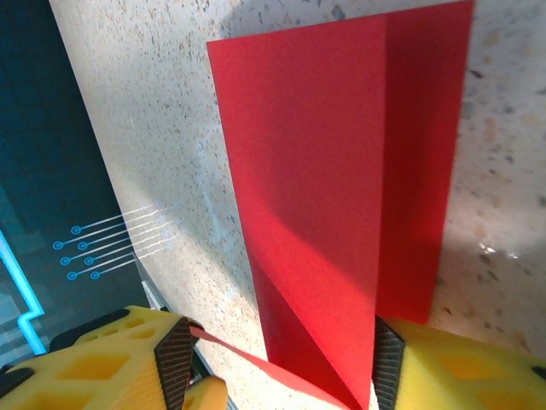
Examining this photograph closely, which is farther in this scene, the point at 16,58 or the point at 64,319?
the point at 64,319

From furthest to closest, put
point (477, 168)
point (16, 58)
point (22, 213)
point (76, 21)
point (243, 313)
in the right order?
point (22, 213) → point (16, 58) → point (76, 21) → point (243, 313) → point (477, 168)

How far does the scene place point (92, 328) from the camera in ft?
0.548

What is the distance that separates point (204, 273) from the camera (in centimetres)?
28.1

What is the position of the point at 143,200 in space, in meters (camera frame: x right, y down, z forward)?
(-0.159, -0.010, 0.407)

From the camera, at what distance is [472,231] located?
74mm

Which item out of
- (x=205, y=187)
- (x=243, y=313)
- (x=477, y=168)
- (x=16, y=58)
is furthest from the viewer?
(x=16, y=58)

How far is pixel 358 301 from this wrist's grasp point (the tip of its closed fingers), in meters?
0.024

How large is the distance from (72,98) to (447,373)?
2.334ft

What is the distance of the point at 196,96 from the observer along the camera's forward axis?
173 millimetres

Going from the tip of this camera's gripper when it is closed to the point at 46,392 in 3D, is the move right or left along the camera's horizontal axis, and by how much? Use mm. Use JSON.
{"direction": "left", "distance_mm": 40}

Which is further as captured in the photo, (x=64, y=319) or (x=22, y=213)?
(x=64, y=319)

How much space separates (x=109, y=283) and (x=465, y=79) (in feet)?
2.644

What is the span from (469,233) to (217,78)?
0.102m

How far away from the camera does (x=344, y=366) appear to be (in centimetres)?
10.8

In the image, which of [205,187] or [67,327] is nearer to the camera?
[205,187]

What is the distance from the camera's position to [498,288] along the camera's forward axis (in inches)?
2.88

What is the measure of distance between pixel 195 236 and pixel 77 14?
302 millimetres

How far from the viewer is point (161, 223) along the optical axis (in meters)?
0.360

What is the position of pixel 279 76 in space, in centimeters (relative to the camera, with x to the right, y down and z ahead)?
(0.1, -3.8, 9.6)

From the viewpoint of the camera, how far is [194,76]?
167 mm

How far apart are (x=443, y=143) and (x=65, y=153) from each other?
2.303ft

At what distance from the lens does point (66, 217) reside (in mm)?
652

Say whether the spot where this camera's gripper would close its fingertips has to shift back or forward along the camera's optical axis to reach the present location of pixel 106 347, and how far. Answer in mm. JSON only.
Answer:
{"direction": "back", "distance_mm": 23}

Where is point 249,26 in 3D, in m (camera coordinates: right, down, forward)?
(-0.009, -0.063, 0.116)

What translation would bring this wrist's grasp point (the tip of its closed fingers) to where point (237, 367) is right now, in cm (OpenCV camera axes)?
(-3.4, 10.8, 20.4)

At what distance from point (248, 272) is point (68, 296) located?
2.197 ft
